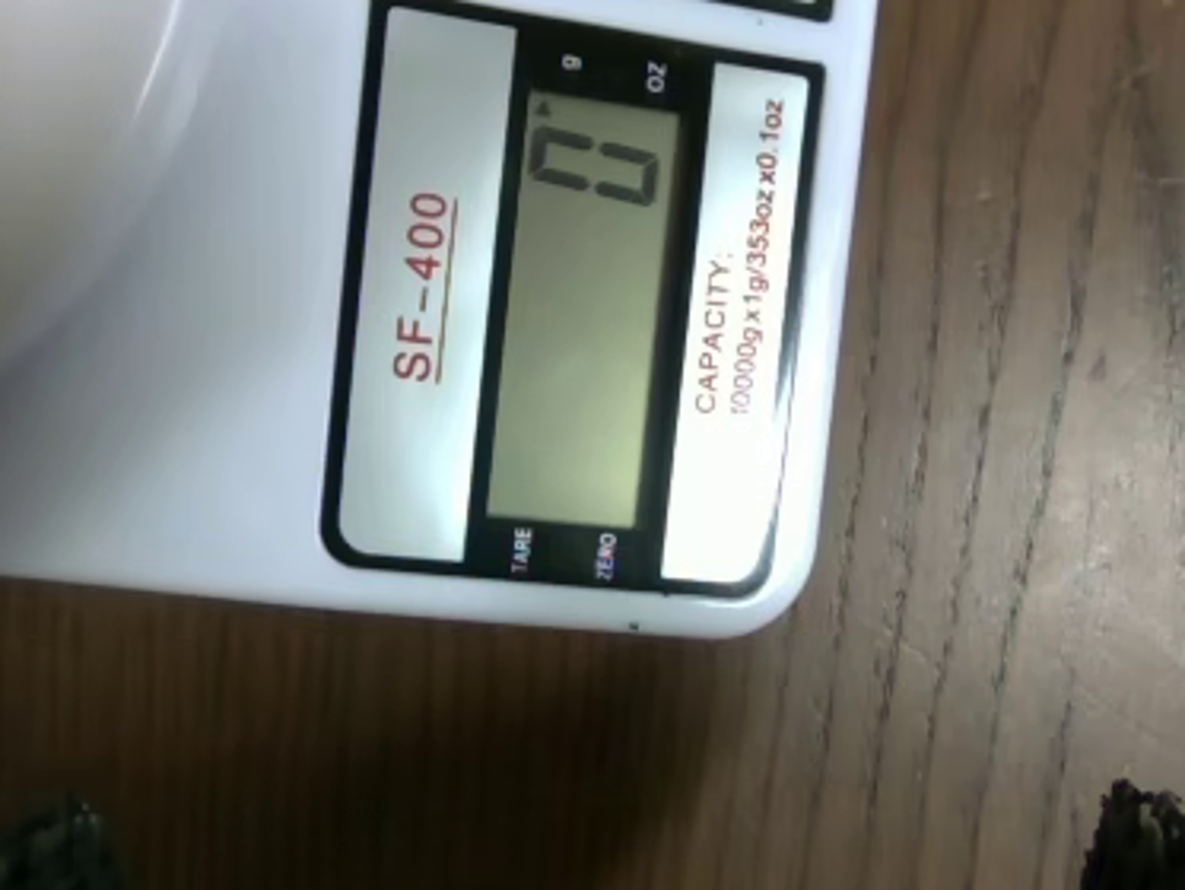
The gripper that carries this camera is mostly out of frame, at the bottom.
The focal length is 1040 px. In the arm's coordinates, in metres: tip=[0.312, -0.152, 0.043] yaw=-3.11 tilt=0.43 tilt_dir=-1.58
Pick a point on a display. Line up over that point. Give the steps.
Display: pixel (586, 290)
Where the gripper would land: (597, 724)
Error right in the image ~ -0.002 m
Error up in the image ~ 0.058 m
Image right, in the arm's axes = (cos(yaw), sin(yaw)) = (cos(-3.11), sin(-3.11)) = (-1.000, -0.032)
Image up, in the arm's axes = (-sin(yaw), cos(yaw)) = (0.032, -1.000)
Move = error right * image right + error up * image up = -0.002 * (-1.000, -0.032) + 0.058 * (0.032, -1.000) = (0.004, -0.058) m
New position = tip + move = (0.312, -0.152) + (0.004, -0.058) = (0.316, -0.210) m
Distance to move = sqrt(0.004**2 + (-0.058)**2) = 0.058 m
Already lined up (within 0.02 m)? 0.058 >= 0.02, so no
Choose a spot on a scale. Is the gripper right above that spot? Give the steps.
Scale: pixel (424, 383)
Where the gripper would land: (597, 724)
Error right in the image ~ -0.022 m
Error up in the image ~ 0.047 m
Image right, in the arm's axes = (cos(yaw), sin(yaw)) = (cos(-3.11), sin(-3.11)) = (-1.000, -0.032)
Image up, in the arm's axes = (-sin(yaw), cos(yaw)) = (0.032, -1.000)
Move = error right * image right + error up * image up = -0.022 * (-1.000, -0.032) + 0.047 * (0.032, -1.000) = (0.024, -0.046) m
New position = tip + move = (0.312, -0.152) + (0.024, -0.046) = (0.336, -0.198) m
Distance to move = sqrt(0.024**2 + (-0.046)**2) = 0.052 m
Lined up (within 0.02 m)? 0.052 >= 0.02, so no
